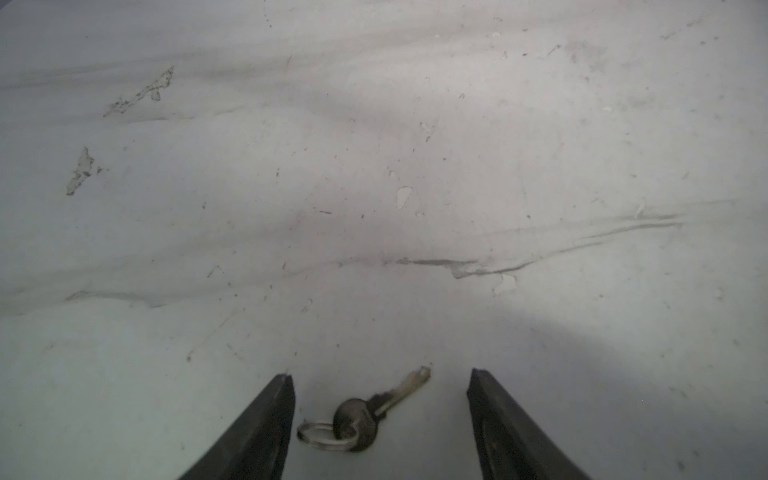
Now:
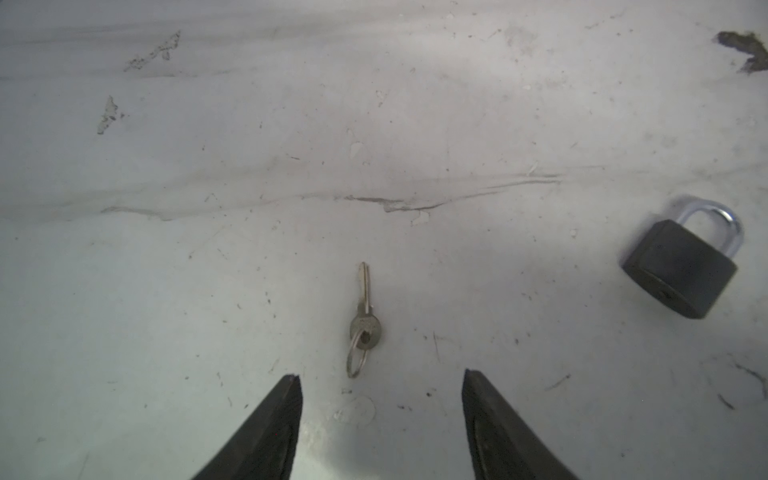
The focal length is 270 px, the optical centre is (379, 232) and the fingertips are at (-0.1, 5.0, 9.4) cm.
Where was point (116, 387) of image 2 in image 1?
out of view
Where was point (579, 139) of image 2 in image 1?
[690, 167]
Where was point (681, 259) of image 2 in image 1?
out of view
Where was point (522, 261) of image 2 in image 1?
[658, 338]
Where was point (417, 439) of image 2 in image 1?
out of view
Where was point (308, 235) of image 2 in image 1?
[353, 316]
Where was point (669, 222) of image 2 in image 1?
out of view
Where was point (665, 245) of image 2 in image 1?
out of view
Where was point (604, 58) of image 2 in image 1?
[693, 70]
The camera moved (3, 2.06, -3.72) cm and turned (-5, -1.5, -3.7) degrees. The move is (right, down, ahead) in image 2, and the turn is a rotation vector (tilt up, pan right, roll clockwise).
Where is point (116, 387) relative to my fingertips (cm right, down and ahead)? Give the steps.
Match in image 1: out of view, so can't triangulate
Estimated depth ~ 14.0 cm
Right of the camera ~ -13.7 cm
Down from the camera ~ 7.6 cm
From the fingertips = (right, down, depth) - fingertips = (-13.7, 7.6, 14.0) - (-0.1, 5.0, 9.4) = (-13.6, 2.6, 4.6) cm
Between the fingers? no
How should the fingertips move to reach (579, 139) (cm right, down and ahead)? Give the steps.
Match in image 1: (690, 167)
Lens distortion: small
With the camera's turn undone = (690, 167) rotated by (5, 1.5, 3.7) degrees = (719, 161)
Shift in x = 719 - 579 = 140 px
Pixels from centre = 719 - 379 = 340 px
Depth = (focal length * move right - pixels from centre * move ahead) / shift = (270 * 3 - 340 * (-3.72)) / 140 = (810 - (-1264.8)) / 140 = 2074.8 / 140 = 14.8 cm
Right of the camera ~ 11.0 cm
Down from the camera ~ -4.8 cm
From the fingertips = (right, down, depth) - fingertips = (11.0, -4.8, 14.8) - (-0.1, 5.0, 9.4) = (11.1, -9.8, 5.4) cm
Between the fingers? no
